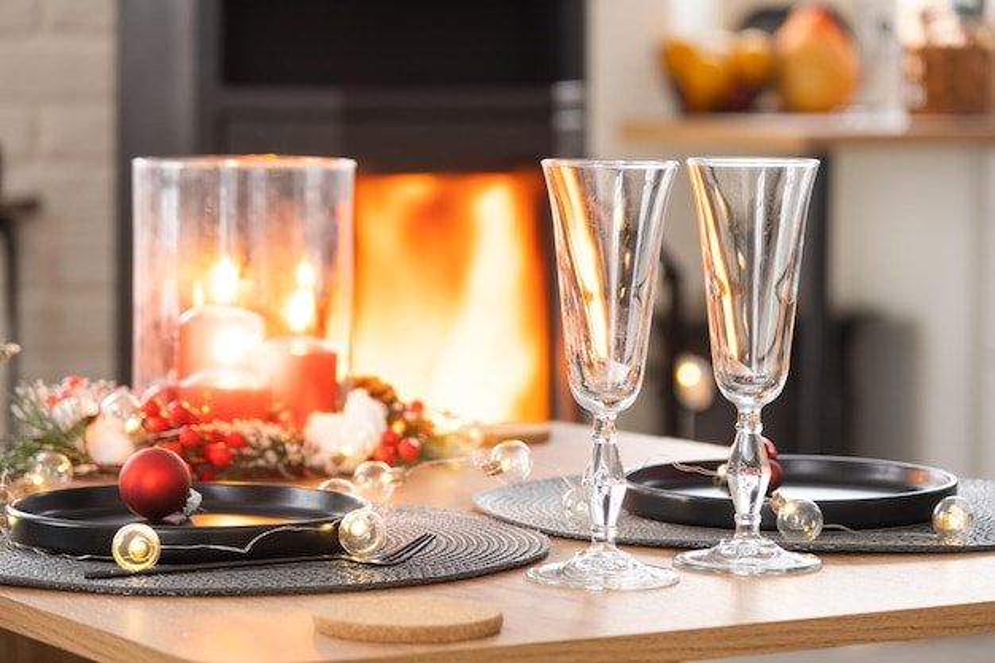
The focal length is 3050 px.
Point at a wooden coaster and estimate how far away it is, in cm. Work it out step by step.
Pixel: (407, 619)
Edge pixels: (315, 619), (503, 620)
Span in pixels = sqrt((503 - 315)^2 + (620 - 619)^2) = 188 px
Real span: about 8.7 cm
Depth = focal length * real span / span in pixels = 3050 * 8.7 / 188 = 141.1 cm
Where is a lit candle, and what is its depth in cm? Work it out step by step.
Pixel: (299, 360)
Edge pixels: (299, 430), (301, 263)
Span in pixels = sqrt((301 - 299)^2 + (430 - 263)^2) = 167 px
Real span: about 10.9 cm
Depth = focal length * real span / span in pixels = 3050 * 10.9 / 167 = 199.1 cm
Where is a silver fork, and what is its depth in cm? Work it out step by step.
Pixel: (236, 565)
Edge pixels: (83, 574), (433, 539)
Span in pixels = sqrt((433 - 83)^2 + (574 - 539)^2) = 352 px
Real span: about 18.3 cm
Depth = focal length * real span / span in pixels = 3050 * 18.3 / 352 = 158.6 cm
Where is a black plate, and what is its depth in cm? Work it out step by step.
Pixel: (197, 536)
Edge pixels: (10, 523), (360, 504)
Span in pixels = sqrt((360 - 10)^2 + (523 - 504)^2) = 351 px
Real span: about 18.2 cm
Depth = focal length * real span / span in pixels = 3050 * 18.2 / 351 = 158.1 cm
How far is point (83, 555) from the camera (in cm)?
156.9
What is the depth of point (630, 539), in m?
1.64
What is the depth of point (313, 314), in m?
2.02
